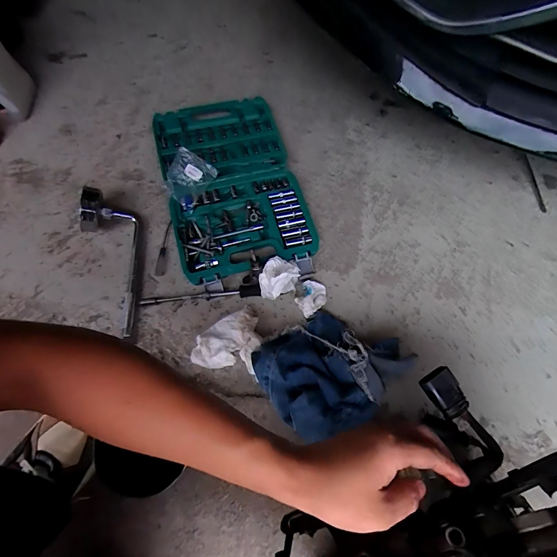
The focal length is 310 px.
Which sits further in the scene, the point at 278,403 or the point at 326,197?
the point at 326,197

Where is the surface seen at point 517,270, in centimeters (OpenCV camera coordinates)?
(45.9, -1.5, 59.0)

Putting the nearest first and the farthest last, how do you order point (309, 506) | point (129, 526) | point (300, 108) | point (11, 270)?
1. point (309, 506)
2. point (129, 526)
3. point (11, 270)
4. point (300, 108)

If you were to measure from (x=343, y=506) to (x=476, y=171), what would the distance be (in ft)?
2.291

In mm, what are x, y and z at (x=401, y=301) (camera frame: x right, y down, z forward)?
(220, 41, 551)

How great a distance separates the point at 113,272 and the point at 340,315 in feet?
1.353

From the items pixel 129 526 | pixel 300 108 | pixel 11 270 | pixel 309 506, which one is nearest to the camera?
pixel 309 506

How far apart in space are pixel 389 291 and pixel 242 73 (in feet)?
1.925

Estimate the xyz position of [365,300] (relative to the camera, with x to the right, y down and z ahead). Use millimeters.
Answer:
(156, 39, 549)

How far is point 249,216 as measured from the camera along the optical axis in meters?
0.587

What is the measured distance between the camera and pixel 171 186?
556 millimetres

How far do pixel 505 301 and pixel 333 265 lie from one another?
32.0cm

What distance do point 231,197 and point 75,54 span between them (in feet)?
1.543

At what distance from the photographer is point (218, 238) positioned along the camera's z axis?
0.558 m

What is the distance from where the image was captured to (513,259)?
59.8 cm

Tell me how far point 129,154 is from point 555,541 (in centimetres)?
80.0

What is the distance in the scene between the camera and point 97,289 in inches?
20.92

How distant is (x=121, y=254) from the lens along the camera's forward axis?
21.92 inches

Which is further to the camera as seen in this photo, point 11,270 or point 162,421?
point 11,270

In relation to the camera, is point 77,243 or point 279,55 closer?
point 77,243

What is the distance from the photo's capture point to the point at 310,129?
2.291 feet

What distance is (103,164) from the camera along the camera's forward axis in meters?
0.627

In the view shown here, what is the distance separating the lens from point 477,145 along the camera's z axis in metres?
0.679
